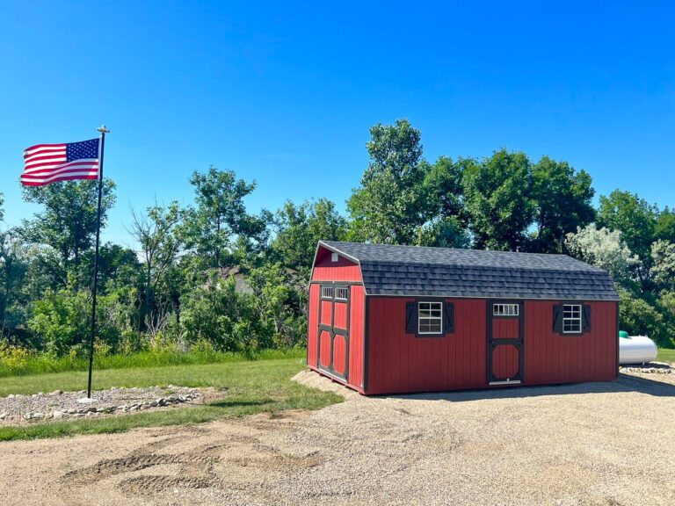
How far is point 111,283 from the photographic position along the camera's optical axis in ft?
77.5

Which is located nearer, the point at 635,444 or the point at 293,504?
the point at 293,504

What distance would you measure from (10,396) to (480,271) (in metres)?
11.7

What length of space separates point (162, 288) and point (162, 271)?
2.72ft

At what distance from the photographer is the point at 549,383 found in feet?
44.7

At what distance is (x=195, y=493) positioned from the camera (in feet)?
20.2

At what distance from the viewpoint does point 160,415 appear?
9.84m

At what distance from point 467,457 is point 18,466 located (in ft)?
20.5

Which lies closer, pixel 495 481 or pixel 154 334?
pixel 495 481

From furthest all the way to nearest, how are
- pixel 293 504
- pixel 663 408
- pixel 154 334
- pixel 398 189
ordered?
pixel 398 189 → pixel 154 334 → pixel 663 408 → pixel 293 504

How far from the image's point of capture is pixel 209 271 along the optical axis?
2303 centimetres

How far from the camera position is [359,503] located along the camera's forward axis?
597cm

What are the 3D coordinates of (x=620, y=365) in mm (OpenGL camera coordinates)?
(9656, -3830, -17578)

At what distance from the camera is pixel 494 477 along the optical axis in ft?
22.5

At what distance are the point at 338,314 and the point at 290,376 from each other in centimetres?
255

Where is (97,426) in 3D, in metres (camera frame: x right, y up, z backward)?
(-4.14, -2.99, -8.87)

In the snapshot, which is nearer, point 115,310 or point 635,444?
point 635,444

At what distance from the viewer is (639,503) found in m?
6.14

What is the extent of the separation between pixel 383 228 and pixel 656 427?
21.6m

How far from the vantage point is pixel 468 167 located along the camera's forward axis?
3684 centimetres

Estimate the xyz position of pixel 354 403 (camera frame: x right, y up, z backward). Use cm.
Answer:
(37, -325, -1108)

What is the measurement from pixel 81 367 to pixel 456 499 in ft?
46.3

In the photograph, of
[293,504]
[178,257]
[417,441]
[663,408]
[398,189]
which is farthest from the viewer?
[398,189]
